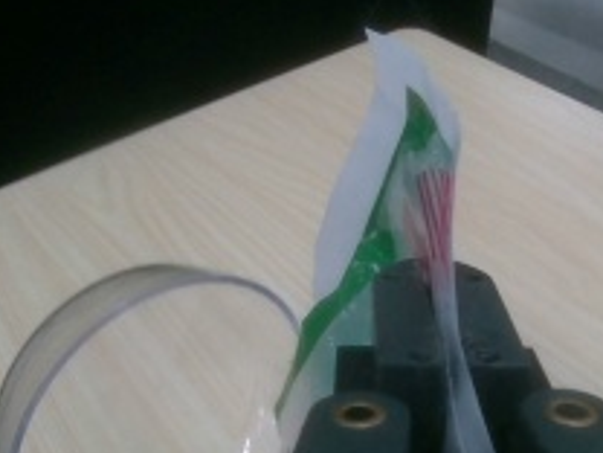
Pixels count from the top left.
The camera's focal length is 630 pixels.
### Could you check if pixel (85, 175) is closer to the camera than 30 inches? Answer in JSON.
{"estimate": true}

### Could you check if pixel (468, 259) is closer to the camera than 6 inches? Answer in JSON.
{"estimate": false}

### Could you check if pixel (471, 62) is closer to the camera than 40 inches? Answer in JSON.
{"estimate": true}

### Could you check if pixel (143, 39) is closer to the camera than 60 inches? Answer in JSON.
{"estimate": true}

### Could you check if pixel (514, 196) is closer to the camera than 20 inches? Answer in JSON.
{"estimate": true}

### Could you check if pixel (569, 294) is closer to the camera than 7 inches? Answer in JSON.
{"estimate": false}

